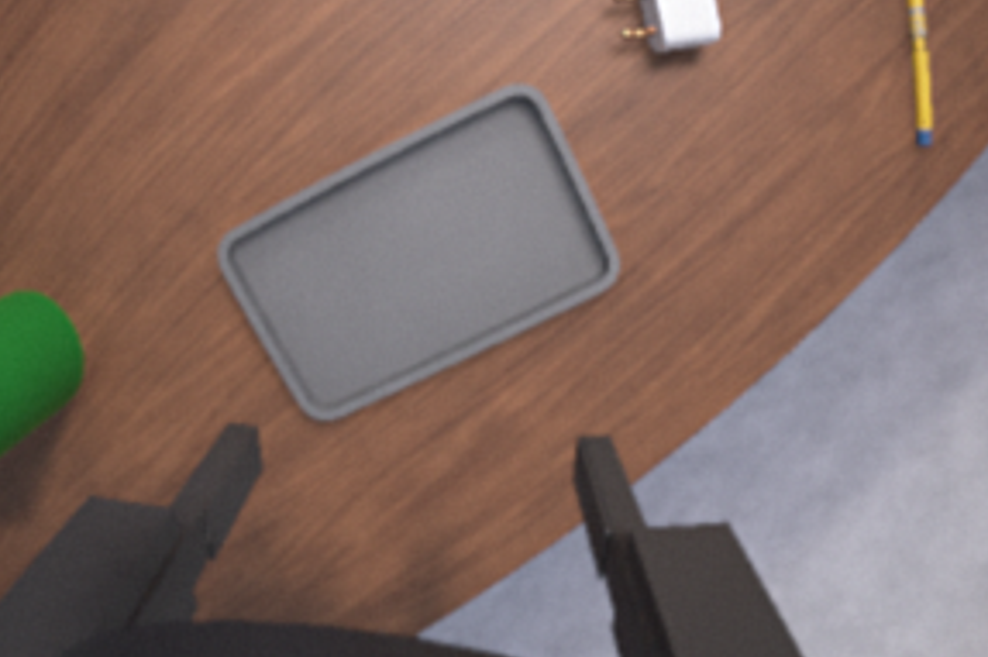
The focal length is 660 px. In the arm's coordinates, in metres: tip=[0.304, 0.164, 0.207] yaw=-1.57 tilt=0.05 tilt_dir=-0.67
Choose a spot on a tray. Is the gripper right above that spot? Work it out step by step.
Tray: pixel (421, 252)
Going straight down, the gripper lands at: (431, 276)
Gap right in the picture: about -0.005 m
Gap up in the picture: about 0.012 m
Picture right, in the arm's axes = (cos(yaw), sin(yaw)) = (cos(-1.57), sin(-1.57)) = (0.001, -1.000)
Picture up, in the arm's axes = (-sin(yaw), cos(yaw)) = (1.000, 0.001)
Move = gap right * picture right + gap up * picture up = -0.005 * (0.001, -1.000) + 0.012 * (1.000, 0.001) = (0.012, 0.005) m
Target = tip + move = (0.304, 0.164) + (0.012, 0.005) = (0.316, 0.169) m
Length of the move = sqrt(0.012^2 + 0.005^2) = 0.013 m
Lined up (within 0.02 m)? 0.013 < 0.02, so yes
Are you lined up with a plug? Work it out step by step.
Plug: pixel (676, 8)
Going straight down, the gripper lands at: (431, 276)
Gap right in the picture: about 0.111 m
Gap up in the picture: about 0.133 m
Picture right, in the arm's axes = (cos(yaw), sin(yaw)) = (cos(-1.57), sin(-1.57)) = (0.001, -1.000)
Picture up, in the arm's axes = (-sin(yaw), cos(yaw)) = (1.000, 0.001)
Move = gap right * picture right + gap up * picture up = 0.111 * (0.001, -1.000) + 0.133 * (1.000, 0.001) = (0.133, -0.111) m
Target = tip + move = (0.304, 0.164) + (0.133, -0.111) = (0.437, 0.053) m
Length of the move = sqrt(0.133^2 + (-0.111)^2) = 0.173 m
Lined up (within 0.02 m)? 0.173 >= 0.02, so no
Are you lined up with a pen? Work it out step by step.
Pen: pixel (920, 63)
Going straight down, the gripper lands at: (431, 276)
Gap right in the picture: about 0.274 m
Gap up in the picture: about 0.131 m
Picture right, in the arm's axes = (cos(yaw), sin(yaw)) = (cos(-1.57), sin(-1.57)) = (0.001, -1.000)
Picture up, in the arm's axes = (-sin(yaw), cos(yaw)) = (1.000, 0.001)
Move = gap right * picture right + gap up * picture up = 0.274 * (0.001, -1.000) + 0.131 * (1.000, 0.001) = (0.131, -0.274) m
Target = tip + move = (0.304, 0.164) + (0.131, -0.274) = (0.435, -0.110) m
Length of the move = sqrt(0.131^2 + (-0.274)^2) = 0.304 m
Lined up (within 0.02 m)? 0.304 >= 0.02, so no
